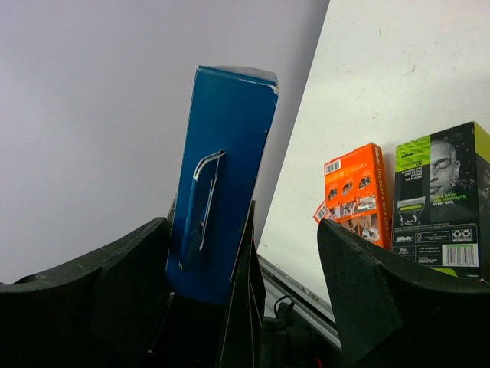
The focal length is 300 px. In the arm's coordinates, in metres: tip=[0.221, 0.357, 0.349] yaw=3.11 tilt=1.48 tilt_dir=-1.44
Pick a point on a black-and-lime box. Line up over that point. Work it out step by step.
Black-and-lime box: pixel (441, 203)
Spot straight below the gripper: (237, 220)
Offset right in the picture ≈ -0.029 m (measured parallel to the ground, though from here the point appears right of the landing spot)
Offset up in the picture ≈ 0.087 m
Picture right, in the arm's axes = (cos(yaw), sin(yaw)) = (cos(3.11), sin(3.11)) = (-1.000, 0.032)
Picture up, in the arm's axes = (-sin(yaw), cos(yaw)) = (-0.032, -1.000)
Move = offset right * picture right + offset up * picture up = -0.029 * (-1.000, 0.032) + 0.087 * (-0.032, -1.000) = (0.026, -0.088) m
Target = tip + move = (0.221, 0.357) + (0.026, -0.088) = (0.247, 0.269) m
Length of the move = sqrt(0.026^2 + (-0.088)^2) = 0.092 m
Lined up to begin with (within 0.02 m)? 0.092 >= 0.02, so no
